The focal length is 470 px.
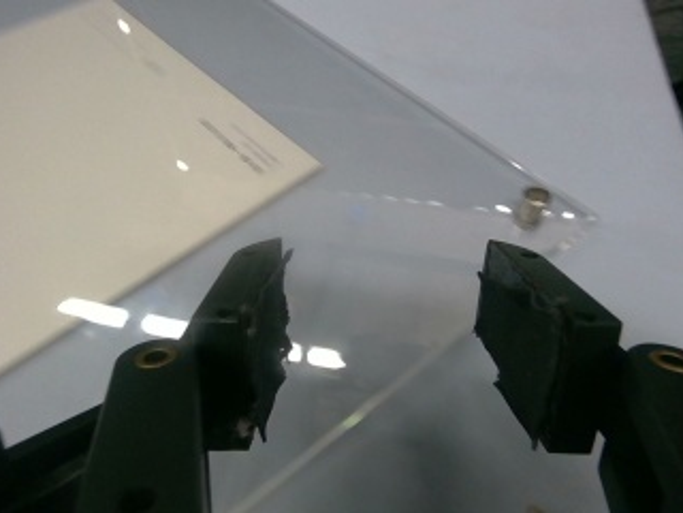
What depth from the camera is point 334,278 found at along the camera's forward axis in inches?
5.70

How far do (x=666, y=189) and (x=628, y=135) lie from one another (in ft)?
0.09

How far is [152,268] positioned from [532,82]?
17.0 centimetres

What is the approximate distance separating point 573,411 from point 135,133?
0.606ft

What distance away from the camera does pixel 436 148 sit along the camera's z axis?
0.18 metres

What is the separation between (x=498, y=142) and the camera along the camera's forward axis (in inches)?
6.99

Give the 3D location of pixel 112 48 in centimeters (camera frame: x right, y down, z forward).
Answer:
(-11.4, -10.4, 22.8)

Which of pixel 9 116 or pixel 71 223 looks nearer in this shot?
pixel 71 223

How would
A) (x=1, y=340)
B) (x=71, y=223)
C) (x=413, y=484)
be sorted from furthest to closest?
(x=71, y=223), (x=1, y=340), (x=413, y=484)

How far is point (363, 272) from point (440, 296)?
2.5 cm

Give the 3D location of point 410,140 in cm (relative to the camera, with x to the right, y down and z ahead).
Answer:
(2.7, -4.5, 18.0)

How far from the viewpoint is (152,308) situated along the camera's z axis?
141 millimetres

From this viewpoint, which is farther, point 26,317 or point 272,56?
point 272,56

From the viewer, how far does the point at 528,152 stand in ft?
0.57

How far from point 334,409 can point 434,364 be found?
30mm

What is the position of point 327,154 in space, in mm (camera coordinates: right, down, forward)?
(-5, -39, 177)

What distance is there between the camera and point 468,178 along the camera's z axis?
6.58 inches

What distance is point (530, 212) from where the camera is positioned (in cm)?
14.9

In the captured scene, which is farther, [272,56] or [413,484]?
[272,56]

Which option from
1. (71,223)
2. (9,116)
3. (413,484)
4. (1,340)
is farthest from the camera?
(9,116)

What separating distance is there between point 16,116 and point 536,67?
230 millimetres

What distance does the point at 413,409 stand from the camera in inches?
4.76

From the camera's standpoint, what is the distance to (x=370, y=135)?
0.18 m
